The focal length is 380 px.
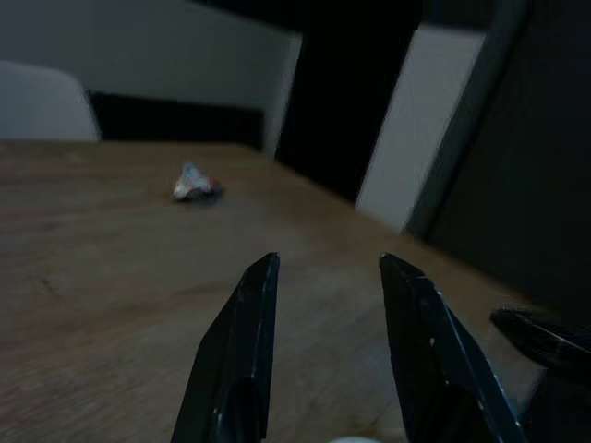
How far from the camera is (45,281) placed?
0.296 metres

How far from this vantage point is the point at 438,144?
76.4 cm

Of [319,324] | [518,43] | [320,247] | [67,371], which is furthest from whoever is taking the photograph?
[518,43]

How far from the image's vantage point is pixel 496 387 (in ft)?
0.215

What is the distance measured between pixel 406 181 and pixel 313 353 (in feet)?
1.992

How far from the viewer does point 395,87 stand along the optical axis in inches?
31.98

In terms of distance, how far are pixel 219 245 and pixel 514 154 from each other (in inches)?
27.15

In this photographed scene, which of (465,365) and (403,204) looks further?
(403,204)

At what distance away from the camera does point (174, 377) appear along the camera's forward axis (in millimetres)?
245

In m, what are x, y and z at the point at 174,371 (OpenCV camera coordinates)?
(-0.083, 0.100, 0.248)

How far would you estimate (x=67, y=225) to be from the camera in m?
0.370

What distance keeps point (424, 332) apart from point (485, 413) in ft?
0.057

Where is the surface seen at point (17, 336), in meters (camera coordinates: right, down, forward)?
(-0.185, 0.075, 0.245)

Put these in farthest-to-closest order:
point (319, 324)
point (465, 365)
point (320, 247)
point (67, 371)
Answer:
point (320, 247) → point (319, 324) → point (67, 371) → point (465, 365)

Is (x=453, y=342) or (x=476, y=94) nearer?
(x=453, y=342)

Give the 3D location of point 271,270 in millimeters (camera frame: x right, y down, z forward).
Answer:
(-7, 13, 97)

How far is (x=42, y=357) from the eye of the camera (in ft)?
0.773

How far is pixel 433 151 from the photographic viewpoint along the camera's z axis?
77.2 centimetres

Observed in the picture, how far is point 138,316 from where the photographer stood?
0.286 meters

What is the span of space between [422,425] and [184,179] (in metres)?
0.449

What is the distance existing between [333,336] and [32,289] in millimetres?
240

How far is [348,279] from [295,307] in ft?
0.295

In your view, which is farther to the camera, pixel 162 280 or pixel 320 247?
pixel 320 247
